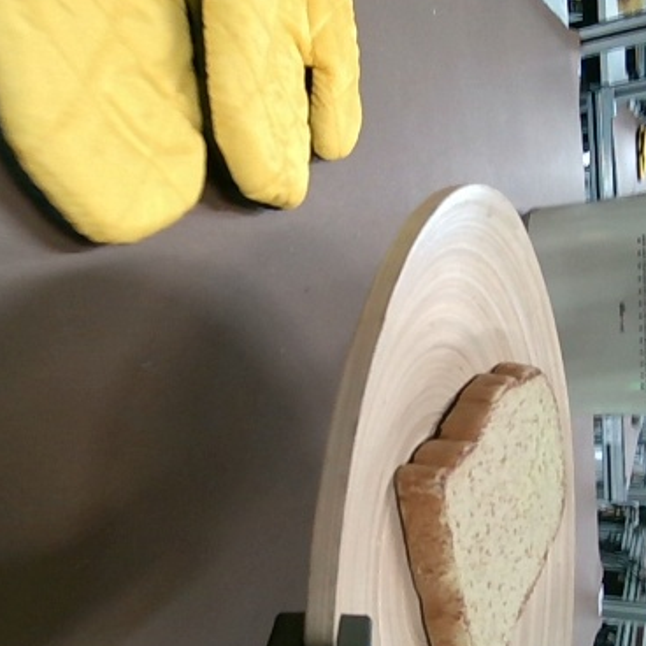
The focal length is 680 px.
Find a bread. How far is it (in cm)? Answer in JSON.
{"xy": [499, 520], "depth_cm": 24.8}
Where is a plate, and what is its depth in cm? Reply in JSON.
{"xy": [429, 346], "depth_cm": 23.0}
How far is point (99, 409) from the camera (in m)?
0.241
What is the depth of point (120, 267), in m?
0.250
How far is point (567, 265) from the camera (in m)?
0.750
